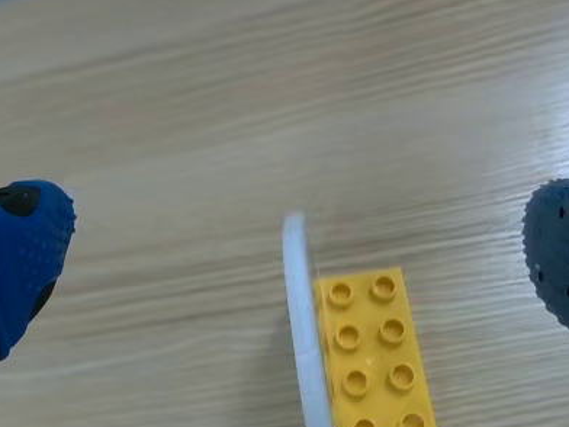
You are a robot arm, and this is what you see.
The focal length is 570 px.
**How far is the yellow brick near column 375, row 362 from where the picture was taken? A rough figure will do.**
8 inches.

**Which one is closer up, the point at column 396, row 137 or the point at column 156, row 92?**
The point at column 396, row 137.

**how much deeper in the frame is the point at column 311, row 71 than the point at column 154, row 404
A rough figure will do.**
2 inches.

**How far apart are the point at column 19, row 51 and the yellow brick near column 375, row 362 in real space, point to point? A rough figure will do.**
12 inches.

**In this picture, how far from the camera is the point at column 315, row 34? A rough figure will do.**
12 inches.

